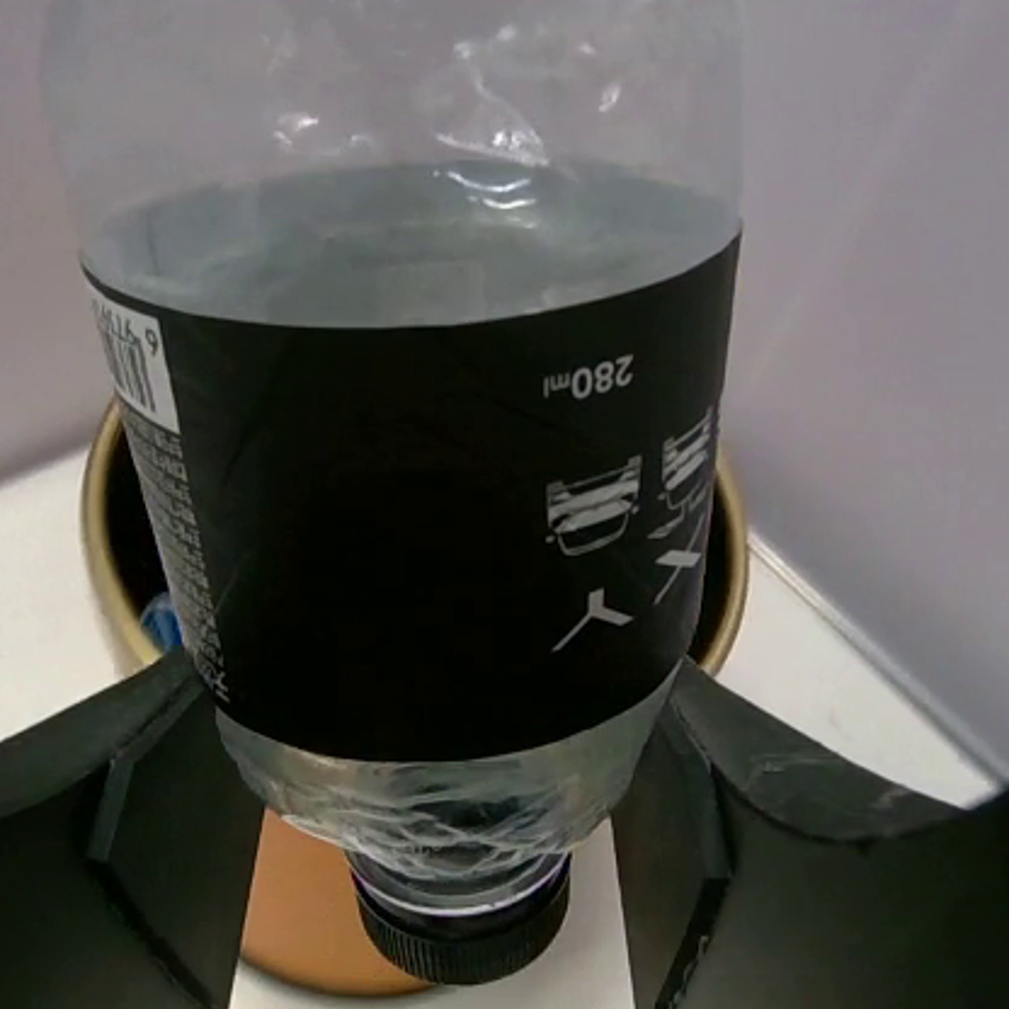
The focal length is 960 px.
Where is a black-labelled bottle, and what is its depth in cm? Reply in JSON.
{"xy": [488, 479], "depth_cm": 8.0}
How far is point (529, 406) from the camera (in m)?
0.08
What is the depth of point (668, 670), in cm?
10.4
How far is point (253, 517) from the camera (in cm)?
8.4
